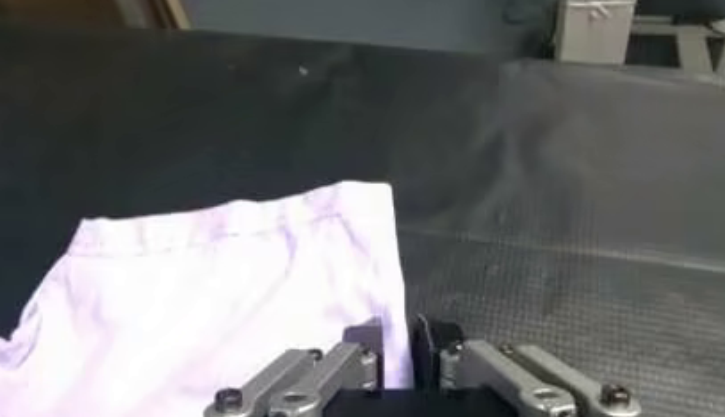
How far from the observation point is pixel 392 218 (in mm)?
264

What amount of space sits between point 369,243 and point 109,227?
0.129 m

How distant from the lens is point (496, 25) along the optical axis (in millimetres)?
1860

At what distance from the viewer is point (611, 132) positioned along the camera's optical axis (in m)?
0.292

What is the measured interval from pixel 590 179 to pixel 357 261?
4.62 inches

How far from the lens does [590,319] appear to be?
226 mm

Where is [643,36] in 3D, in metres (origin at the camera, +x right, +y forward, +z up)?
(0.827, 1.691, 0.504)

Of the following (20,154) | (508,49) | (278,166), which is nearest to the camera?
(278,166)

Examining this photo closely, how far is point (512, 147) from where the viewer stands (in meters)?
0.295

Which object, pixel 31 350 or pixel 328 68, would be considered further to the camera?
pixel 328 68

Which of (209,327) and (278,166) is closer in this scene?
(209,327)

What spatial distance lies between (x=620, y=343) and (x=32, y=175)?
311mm

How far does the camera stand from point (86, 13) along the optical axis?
1159 millimetres

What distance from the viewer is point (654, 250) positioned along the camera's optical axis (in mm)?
242

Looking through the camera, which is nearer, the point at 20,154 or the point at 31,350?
the point at 31,350

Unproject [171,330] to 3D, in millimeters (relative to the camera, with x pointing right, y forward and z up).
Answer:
(-79, 245, -50)

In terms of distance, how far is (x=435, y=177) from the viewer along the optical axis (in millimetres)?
288

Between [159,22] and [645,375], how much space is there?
117.4 cm

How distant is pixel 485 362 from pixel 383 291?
8.2cm

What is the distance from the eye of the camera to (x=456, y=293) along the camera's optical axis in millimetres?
242

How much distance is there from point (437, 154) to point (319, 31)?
1.784m

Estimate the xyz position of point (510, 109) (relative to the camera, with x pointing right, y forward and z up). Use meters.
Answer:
(0.080, 0.314, 0.053)

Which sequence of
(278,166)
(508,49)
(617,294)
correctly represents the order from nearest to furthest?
(617,294)
(278,166)
(508,49)
